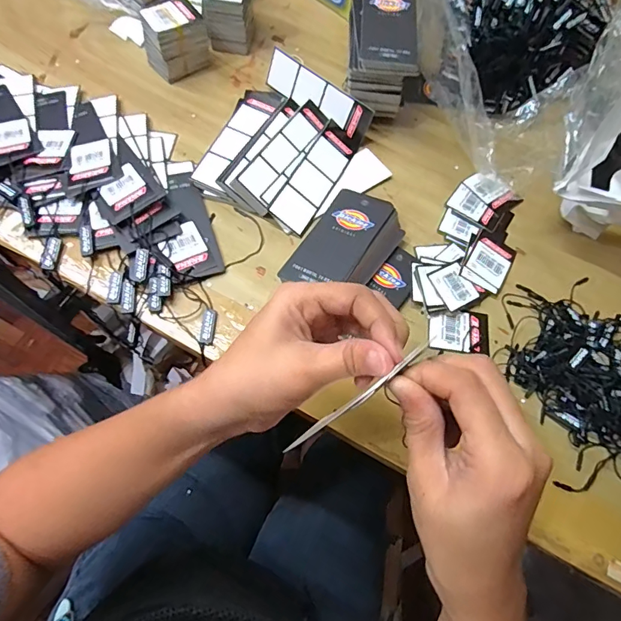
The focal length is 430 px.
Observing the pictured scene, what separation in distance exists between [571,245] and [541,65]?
19.3 centimetres

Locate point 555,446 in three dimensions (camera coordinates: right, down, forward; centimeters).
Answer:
(18.2, 10.1, 31.8)

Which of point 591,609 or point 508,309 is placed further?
point 591,609

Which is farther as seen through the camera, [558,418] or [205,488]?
[205,488]

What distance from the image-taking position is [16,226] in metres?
0.358

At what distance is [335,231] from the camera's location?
0.358m

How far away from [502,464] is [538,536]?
18.2 centimetres

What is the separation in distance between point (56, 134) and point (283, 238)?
0.224 meters

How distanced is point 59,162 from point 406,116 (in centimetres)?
33.3

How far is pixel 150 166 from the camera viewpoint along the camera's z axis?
379 mm

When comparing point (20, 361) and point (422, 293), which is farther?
point (20, 361)

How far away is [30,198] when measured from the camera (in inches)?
14.03

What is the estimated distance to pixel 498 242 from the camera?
0.387 metres

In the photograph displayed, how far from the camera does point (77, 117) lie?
396 mm

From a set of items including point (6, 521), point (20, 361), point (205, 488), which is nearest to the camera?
point (6, 521)

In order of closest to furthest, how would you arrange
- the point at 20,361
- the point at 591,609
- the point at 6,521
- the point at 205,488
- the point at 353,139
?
1. the point at 6,521
2. the point at 353,139
3. the point at 205,488
4. the point at 591,609
5. the point at 20,361

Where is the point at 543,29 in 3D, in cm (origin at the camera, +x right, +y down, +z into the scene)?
(23.3, -28.0, 42.0)

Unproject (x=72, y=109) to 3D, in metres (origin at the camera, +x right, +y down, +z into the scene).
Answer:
(-0.223, -0.188, 0.402)

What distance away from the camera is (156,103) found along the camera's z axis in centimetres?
42.9

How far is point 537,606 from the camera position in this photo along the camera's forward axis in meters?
0.718

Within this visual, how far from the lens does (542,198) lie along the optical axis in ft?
1.342

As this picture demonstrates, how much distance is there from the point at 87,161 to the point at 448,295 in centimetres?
32.5

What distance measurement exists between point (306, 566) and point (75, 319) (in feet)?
2.260
